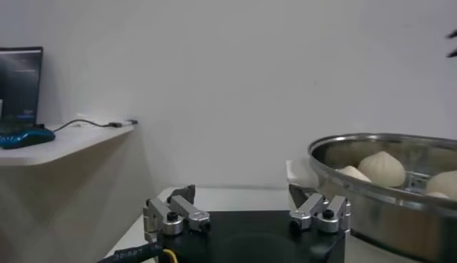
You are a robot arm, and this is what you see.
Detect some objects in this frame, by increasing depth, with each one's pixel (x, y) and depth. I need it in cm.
1. metal steamer pot: [403, 221], 24.0 cm
2. white steamed bun: [350, 171], 35.4 cm
3. white steamed bun: [383, 169], 40.0 cm
4. blue computer mouse: [25, 138], 47.4 cm
5. black laptop: [20, 68], 72.6 cm

